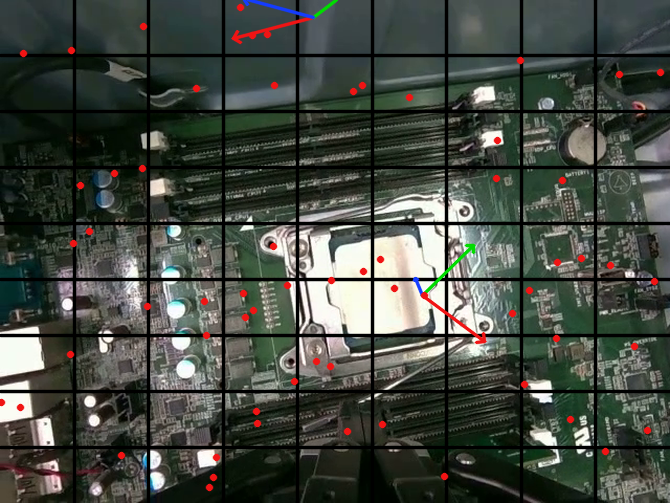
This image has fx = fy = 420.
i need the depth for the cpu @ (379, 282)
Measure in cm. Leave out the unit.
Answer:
19.1
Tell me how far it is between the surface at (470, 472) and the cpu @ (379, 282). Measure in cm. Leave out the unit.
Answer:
9.8
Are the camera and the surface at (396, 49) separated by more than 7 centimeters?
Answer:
Yep
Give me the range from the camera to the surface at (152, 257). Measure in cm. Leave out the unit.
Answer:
19.0
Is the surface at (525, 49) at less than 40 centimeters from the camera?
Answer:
Yep
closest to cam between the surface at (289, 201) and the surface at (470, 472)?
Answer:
surface at (470, 472)
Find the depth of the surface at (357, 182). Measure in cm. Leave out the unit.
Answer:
19.6
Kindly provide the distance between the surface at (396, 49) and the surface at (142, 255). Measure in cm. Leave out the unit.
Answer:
14.2
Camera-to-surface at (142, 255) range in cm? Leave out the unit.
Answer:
19.0
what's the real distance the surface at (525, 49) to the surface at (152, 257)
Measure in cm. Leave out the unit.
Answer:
19.4
